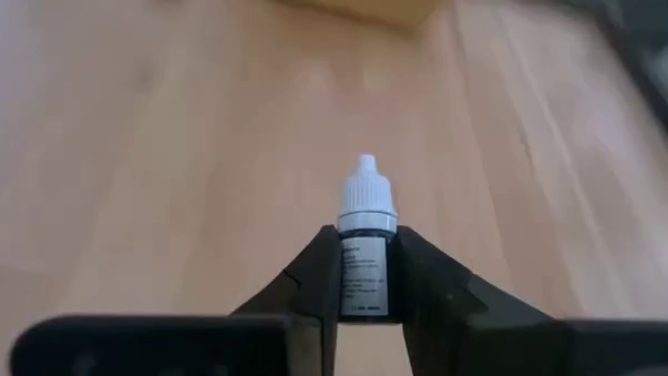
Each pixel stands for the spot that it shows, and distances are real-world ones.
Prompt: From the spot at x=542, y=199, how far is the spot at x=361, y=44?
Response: They're about 18.9 centimetres apart.

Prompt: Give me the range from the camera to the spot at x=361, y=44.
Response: 30.4 centimetres, roughly.

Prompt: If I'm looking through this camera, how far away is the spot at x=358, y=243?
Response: Estimated at 9.4 centimetres.

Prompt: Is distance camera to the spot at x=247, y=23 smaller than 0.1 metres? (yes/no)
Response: No.

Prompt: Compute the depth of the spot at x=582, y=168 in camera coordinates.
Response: 30.5 centimetres, roughly.

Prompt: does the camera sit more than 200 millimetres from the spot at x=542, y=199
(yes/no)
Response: Yes.

